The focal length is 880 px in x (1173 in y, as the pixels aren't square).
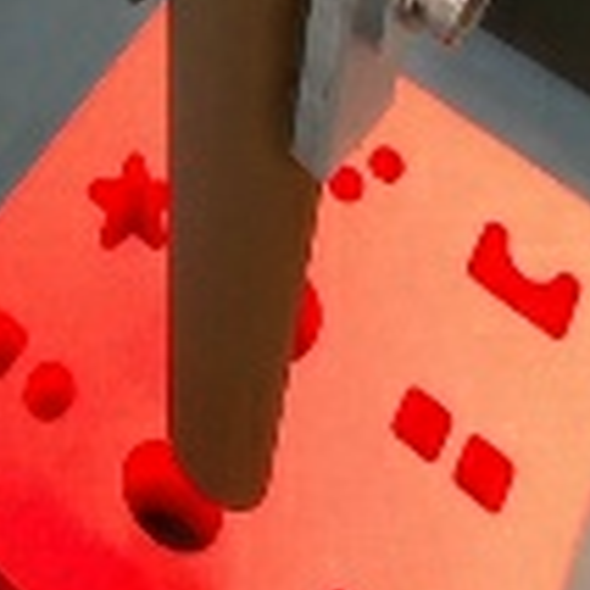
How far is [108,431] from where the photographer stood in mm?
305

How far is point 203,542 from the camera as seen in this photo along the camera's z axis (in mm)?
341

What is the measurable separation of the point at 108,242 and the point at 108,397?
7.1 centimetres

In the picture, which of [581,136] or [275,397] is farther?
[581,136]

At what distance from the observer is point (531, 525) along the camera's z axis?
317mm

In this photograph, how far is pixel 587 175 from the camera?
45.0 centimetres

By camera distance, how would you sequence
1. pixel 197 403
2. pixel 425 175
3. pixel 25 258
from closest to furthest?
1. pixel 197 403
2. pixel 25 258
3. pixel 425 175

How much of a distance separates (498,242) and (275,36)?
9.69 inches

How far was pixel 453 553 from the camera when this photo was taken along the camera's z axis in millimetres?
308

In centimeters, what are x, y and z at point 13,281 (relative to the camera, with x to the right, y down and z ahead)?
(-10.7, -0.4, 32.2)

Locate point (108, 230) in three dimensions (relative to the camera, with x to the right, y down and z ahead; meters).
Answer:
(-0.079, -0.020, 0.362)

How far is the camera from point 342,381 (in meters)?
0.33

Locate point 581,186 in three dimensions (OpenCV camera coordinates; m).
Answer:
(0.140, -0.041, 0.447)

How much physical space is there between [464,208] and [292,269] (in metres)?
0.19

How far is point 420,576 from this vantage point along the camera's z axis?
0.994 ft

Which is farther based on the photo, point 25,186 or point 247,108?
point 25,186

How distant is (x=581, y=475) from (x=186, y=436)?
0.509ft

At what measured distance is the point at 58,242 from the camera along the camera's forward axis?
332mm

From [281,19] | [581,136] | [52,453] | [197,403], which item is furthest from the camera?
[581,136]

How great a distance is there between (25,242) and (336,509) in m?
0.14

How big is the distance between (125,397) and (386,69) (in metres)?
0.20

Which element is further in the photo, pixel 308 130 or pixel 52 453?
pixel 52 453

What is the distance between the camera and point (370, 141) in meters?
0.38
